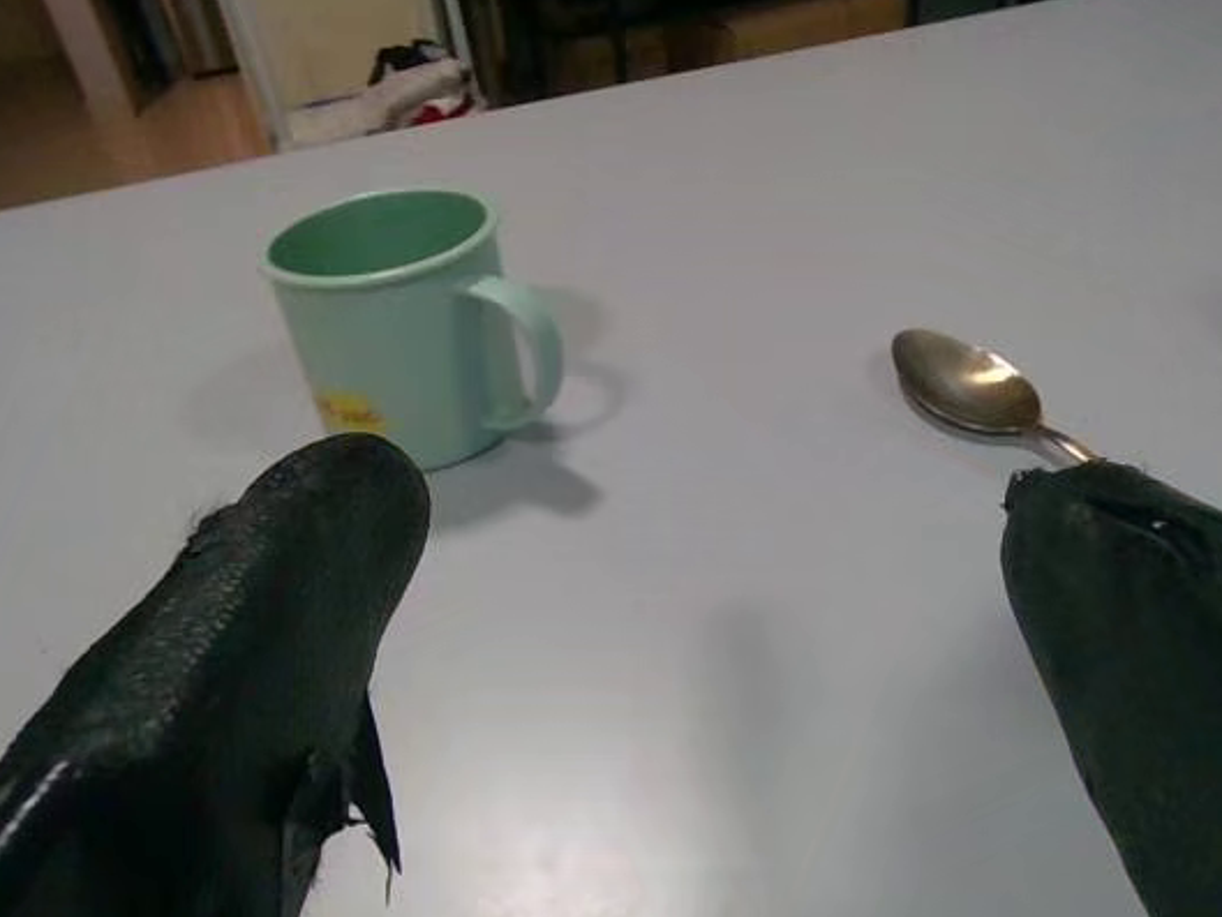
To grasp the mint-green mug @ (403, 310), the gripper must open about 77 mm.
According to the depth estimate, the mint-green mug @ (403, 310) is 287 mm from the camera.
